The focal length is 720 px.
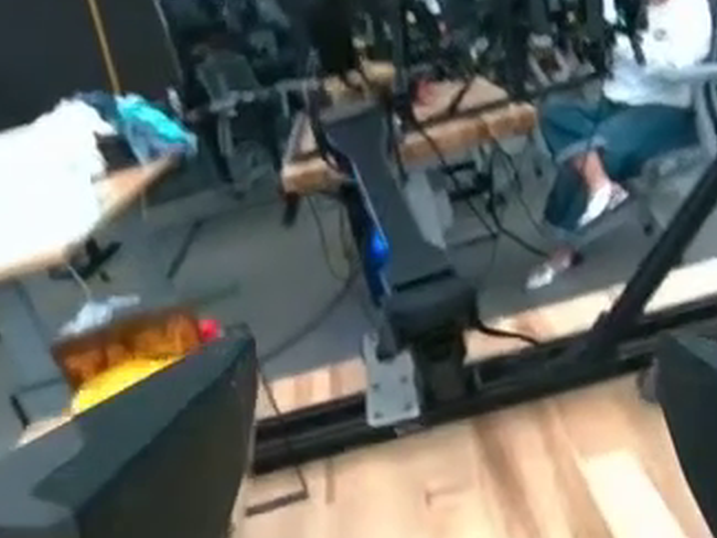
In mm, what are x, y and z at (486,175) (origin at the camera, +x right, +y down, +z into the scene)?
(642, -469, 3522)

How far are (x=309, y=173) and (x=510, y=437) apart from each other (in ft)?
5.291

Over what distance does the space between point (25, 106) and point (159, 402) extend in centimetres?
517.2

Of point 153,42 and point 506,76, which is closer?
point 506,76

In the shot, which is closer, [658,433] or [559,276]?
[658,433]

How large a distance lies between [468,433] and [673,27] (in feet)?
7.493

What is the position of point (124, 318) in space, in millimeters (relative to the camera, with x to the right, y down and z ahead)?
(-135, 28, 423)

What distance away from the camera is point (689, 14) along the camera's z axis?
7.997 feet

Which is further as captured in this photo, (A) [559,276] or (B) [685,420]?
(A) [559,276]

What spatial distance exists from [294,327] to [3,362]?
5.901 feet

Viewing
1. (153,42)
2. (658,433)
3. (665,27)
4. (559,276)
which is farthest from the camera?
(153,42)

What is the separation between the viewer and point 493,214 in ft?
11.209

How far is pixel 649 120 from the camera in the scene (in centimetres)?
256.6

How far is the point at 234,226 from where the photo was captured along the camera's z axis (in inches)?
191.65

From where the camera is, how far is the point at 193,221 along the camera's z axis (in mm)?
5119

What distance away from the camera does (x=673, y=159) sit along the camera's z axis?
264.8 cm

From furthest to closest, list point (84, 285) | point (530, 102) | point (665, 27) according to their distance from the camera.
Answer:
point (84, 285) → point (665, 27) → point (530, 102)

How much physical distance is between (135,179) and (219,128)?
1843 mm

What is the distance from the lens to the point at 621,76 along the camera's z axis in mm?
2553

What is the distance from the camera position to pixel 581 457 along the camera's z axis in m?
0.602

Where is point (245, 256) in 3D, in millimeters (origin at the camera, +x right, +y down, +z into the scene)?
(-639, -73, 4166)

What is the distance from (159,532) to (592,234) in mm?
2895

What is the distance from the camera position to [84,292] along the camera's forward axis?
4279mm
